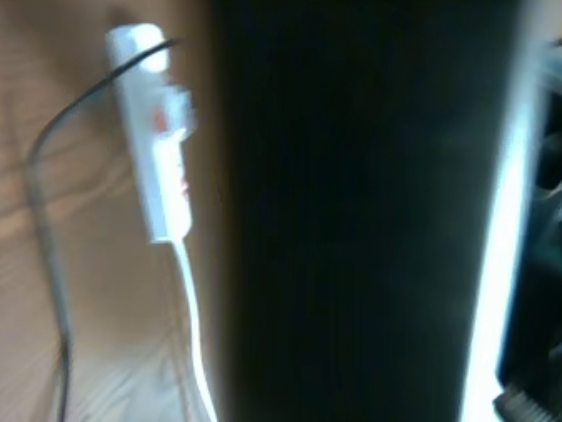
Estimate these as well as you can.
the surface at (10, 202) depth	0.371 m
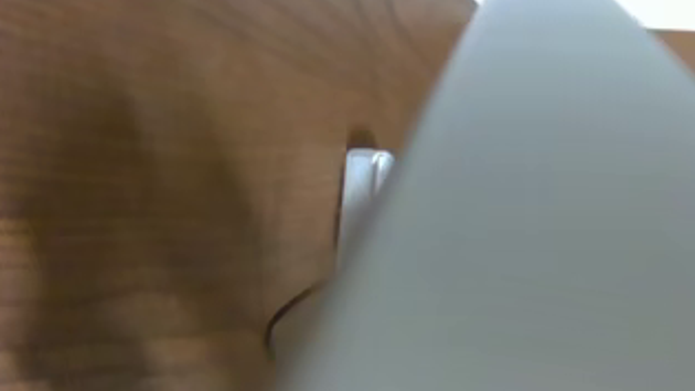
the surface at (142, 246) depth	0.384 m
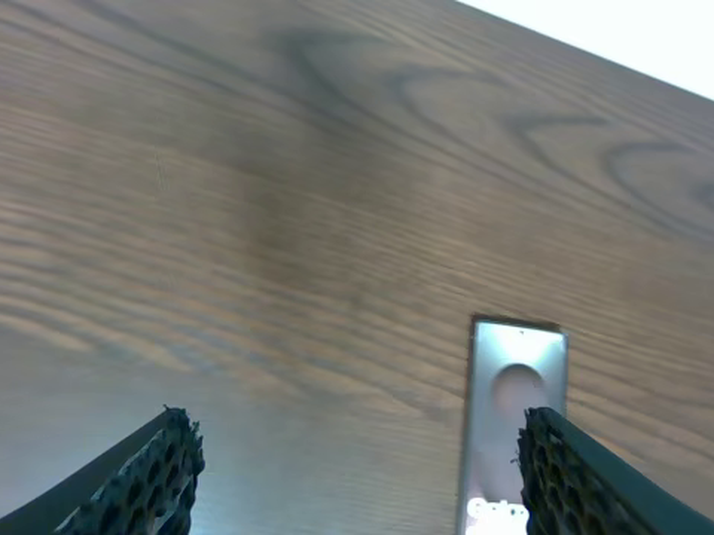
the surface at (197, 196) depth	0.330 m
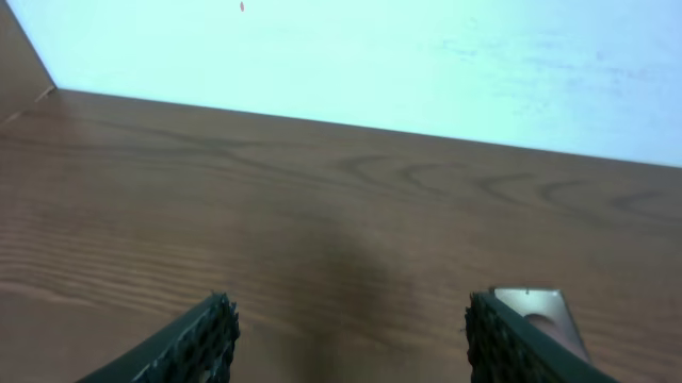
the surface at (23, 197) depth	0.426 m
